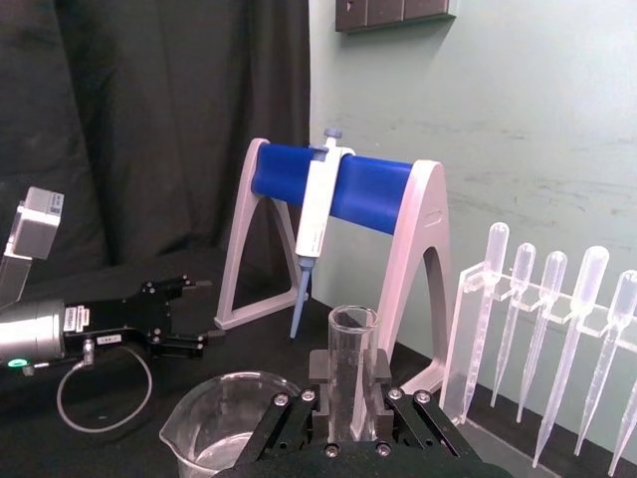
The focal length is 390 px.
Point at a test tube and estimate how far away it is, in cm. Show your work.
Position in the image: (352, 341)
Edges: (329, 373), (374, 374)
Span in pixels = sqrt((374 - 329)**2 + (374 - 373)**2) = 45 px
Actual span ~ 1.7 cm
Distance from the camera = focal length * actual span / span in pixels = 390 * 1.7 / 45 = 14.7 cm
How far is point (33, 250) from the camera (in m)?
0.296
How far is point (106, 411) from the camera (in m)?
0.424
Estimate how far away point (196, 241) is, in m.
0.905
